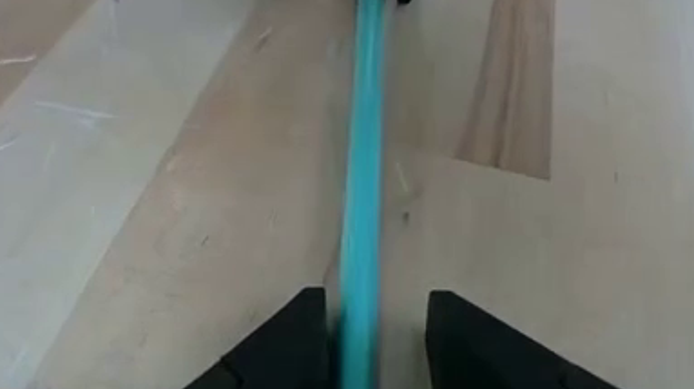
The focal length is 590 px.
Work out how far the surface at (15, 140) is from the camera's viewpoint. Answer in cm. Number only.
13.3
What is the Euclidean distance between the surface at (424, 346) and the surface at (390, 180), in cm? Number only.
4.1
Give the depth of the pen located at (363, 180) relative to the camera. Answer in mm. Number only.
127
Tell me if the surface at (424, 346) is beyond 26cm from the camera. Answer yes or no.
no
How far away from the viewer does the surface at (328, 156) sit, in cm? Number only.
13.4
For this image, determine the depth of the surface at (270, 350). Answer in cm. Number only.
7.8
